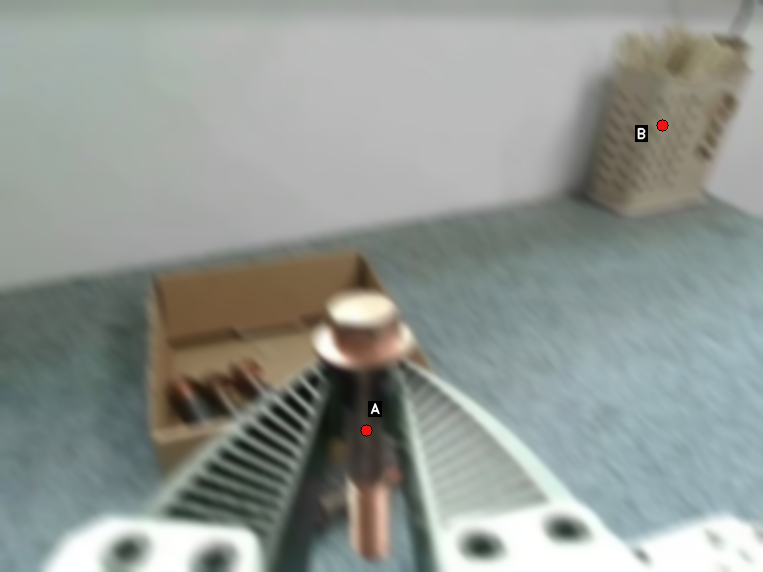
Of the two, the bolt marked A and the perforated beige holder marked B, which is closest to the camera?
bolt
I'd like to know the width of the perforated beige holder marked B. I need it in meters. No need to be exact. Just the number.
0.14
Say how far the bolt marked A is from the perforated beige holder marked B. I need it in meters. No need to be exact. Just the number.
0.59
